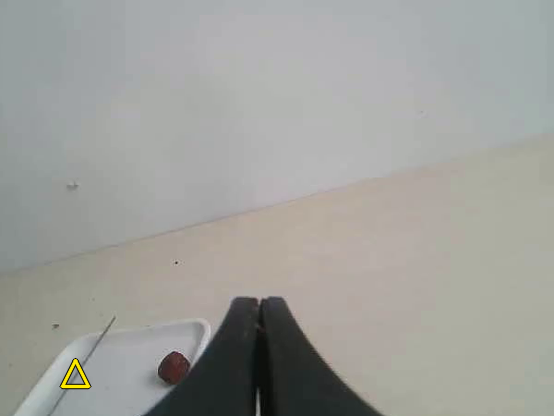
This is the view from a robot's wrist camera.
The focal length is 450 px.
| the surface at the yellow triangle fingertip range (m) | 0.44 |
